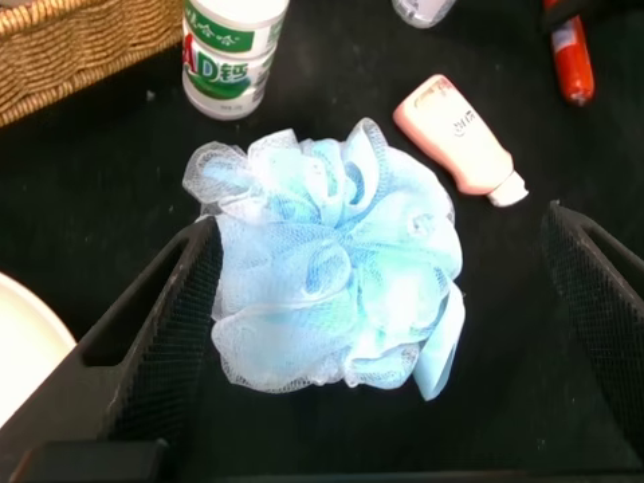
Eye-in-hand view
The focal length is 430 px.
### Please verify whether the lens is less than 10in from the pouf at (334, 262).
yes

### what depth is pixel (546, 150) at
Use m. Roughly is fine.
~0.37m

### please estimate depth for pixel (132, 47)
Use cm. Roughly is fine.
~27cm

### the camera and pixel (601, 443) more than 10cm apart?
yes

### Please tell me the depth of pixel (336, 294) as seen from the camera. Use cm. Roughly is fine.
~18cm

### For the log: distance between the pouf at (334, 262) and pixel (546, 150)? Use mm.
~285mm

